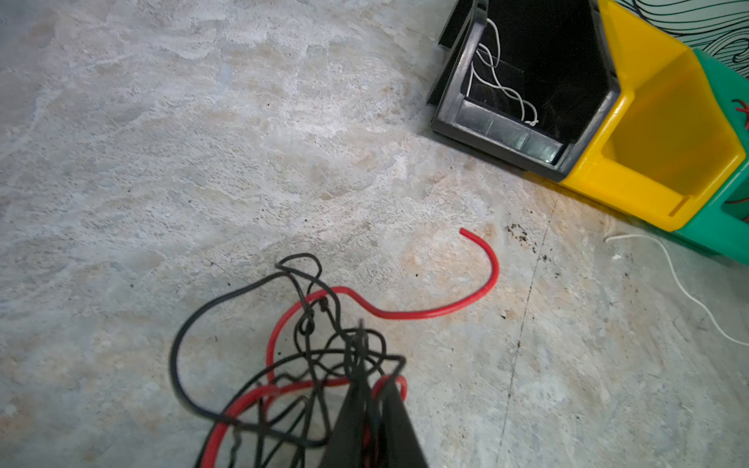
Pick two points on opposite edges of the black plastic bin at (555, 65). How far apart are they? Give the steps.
Real size ≈ 17.2 cm
Edges: (440, 37), (613, 105)
Apparent size = sqrt((613 - 440)^2 + (105 - 37)^2) = 186 px
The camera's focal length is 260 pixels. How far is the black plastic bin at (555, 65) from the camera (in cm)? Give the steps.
Depth = focal length * real size / apparent size = 260 * 17.2 / 186 = 24.0 cm
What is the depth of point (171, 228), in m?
0.15
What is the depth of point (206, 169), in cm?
17.2
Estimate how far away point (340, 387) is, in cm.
14.7
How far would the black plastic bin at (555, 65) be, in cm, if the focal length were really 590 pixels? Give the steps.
Depth = focal length * real size / apparent size = 590 * 17.2 / 186 = 54.6 cm
